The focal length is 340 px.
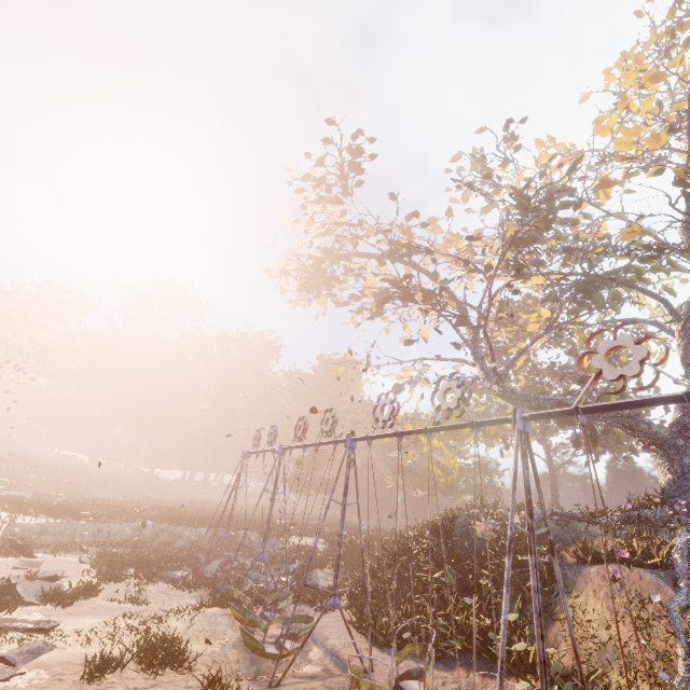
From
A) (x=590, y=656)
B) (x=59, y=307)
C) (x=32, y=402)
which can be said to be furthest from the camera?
(x=32, y=402)

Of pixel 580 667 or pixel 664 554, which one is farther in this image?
pixel 664 554

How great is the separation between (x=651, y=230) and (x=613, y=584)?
17766 mm

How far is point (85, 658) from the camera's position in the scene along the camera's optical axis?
25.4 feet

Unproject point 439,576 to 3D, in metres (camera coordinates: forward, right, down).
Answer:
(13.78, 3.77, 9.24)

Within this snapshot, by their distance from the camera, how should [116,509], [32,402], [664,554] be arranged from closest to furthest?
[664,554] → [116,509] → [32,402]

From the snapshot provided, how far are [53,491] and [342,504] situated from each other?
4583 cm

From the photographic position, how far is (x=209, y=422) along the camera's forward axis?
65.4m

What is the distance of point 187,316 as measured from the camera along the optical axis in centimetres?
7300

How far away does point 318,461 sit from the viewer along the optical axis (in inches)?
1746

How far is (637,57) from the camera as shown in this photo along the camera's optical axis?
23.6 m

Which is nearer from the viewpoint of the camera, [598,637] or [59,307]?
[598,637]

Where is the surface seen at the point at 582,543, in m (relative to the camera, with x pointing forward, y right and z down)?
(12.67, 8.73, 7.31)

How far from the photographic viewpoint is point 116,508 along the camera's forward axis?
28.6 meters

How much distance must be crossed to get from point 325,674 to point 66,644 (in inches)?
270

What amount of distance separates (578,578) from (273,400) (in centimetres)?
6823

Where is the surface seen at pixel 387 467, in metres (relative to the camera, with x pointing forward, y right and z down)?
(60.59, 7.48, 21.49)

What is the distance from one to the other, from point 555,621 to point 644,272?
43.9ft

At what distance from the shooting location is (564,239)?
16719 mm

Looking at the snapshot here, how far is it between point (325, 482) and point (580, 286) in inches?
1385

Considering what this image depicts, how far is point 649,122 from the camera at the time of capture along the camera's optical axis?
23.9 m

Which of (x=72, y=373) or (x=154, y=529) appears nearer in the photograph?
(x=154, y=529)

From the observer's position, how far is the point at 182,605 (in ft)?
41.9
